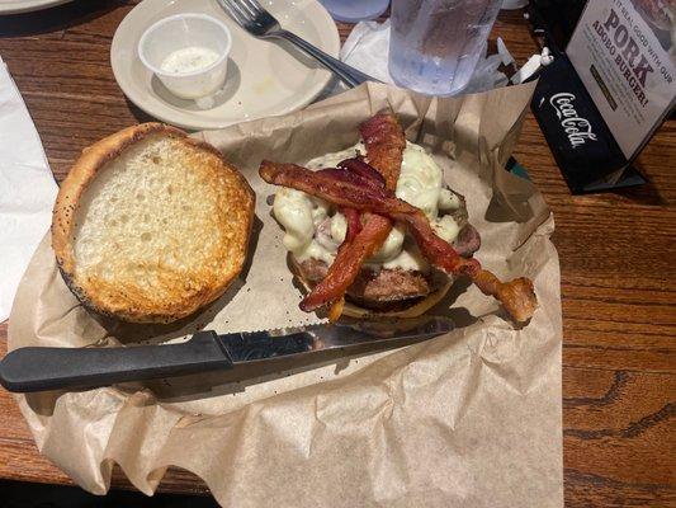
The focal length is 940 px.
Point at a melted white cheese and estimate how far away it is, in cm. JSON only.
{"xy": [332, 225], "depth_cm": 51.3}
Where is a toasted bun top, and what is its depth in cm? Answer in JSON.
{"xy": [151, 225], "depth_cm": 53.3}
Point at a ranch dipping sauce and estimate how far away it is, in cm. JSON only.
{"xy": [189, 60], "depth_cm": 61.9}
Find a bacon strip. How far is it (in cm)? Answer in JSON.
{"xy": [419, 227], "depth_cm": 49.4}
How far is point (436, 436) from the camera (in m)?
0.47
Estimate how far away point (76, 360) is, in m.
0.46
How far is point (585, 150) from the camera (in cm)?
59.0
